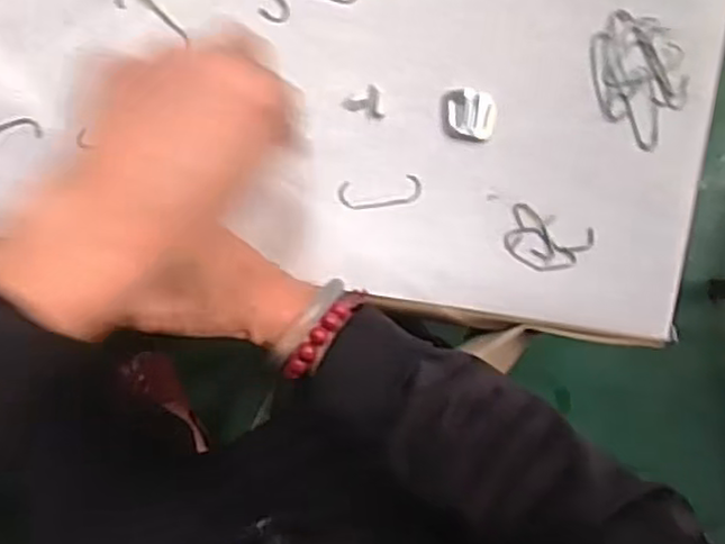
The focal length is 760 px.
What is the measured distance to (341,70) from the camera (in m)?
0.441

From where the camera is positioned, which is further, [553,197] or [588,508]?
[553,197]

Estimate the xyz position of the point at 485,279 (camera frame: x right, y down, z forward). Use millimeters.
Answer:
(74, 4, 453)

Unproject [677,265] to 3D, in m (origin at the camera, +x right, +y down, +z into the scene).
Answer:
(0.195, -0.004, 0.455)

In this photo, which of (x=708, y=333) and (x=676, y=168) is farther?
(x=708, y=333)

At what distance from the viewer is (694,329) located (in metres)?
1.267

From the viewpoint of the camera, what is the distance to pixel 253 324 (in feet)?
1.293

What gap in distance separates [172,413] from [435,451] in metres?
0.882

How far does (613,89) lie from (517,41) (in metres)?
0.064

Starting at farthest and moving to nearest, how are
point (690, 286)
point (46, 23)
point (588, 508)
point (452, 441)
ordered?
point (690, 286)
point (46, 23)
point (452, 441)
point (588, 508)

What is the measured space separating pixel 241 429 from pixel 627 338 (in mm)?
806

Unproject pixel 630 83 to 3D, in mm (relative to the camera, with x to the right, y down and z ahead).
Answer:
(159, -112, 444)

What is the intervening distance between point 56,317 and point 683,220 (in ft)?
1.158

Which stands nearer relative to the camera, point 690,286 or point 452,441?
point 452,441

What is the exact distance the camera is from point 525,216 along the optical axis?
448mm

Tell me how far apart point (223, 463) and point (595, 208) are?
0.864m

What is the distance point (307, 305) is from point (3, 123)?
0.192m

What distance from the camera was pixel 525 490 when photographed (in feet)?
1.173

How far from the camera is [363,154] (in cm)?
44.4

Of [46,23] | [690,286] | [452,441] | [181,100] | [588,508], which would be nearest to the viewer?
[181,100]

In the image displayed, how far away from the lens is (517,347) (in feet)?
1.530

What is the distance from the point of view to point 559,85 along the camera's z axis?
0.446 metres

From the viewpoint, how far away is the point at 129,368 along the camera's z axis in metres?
1.202
